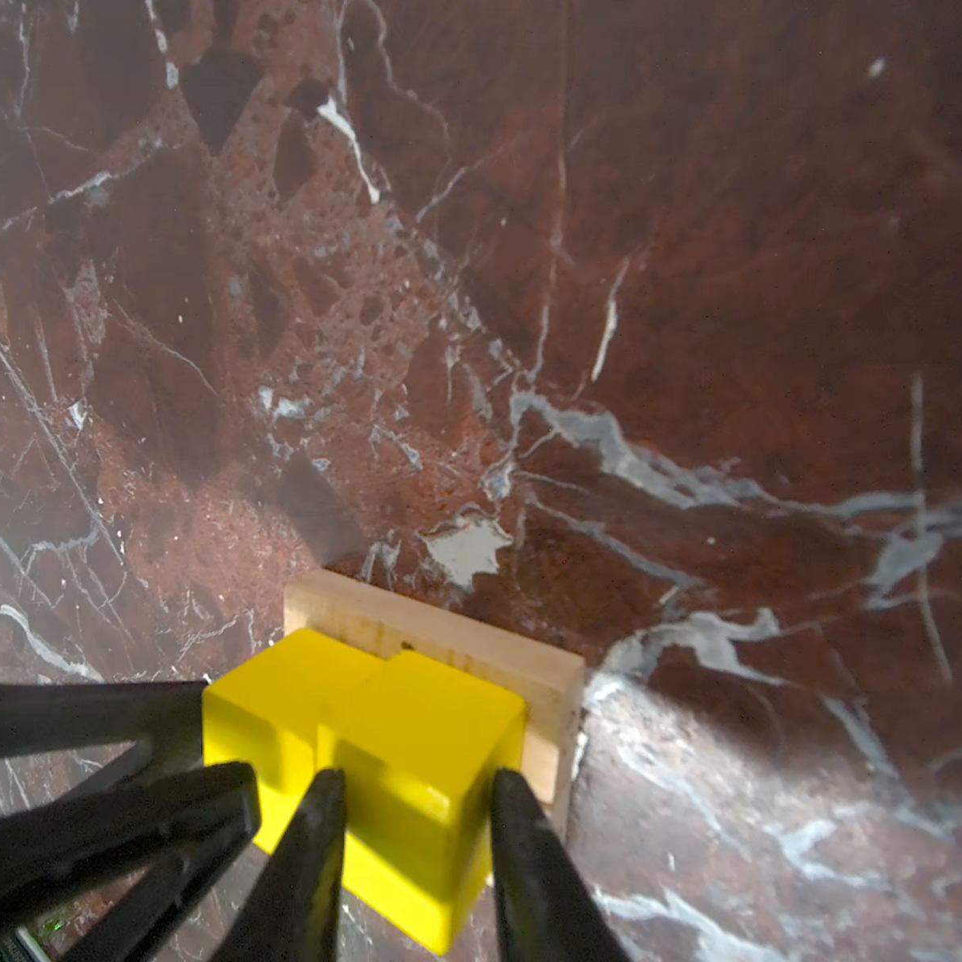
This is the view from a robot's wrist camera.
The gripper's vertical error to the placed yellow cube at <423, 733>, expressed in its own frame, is 0.007 m up.
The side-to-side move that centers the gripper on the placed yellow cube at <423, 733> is 0.003 m right.
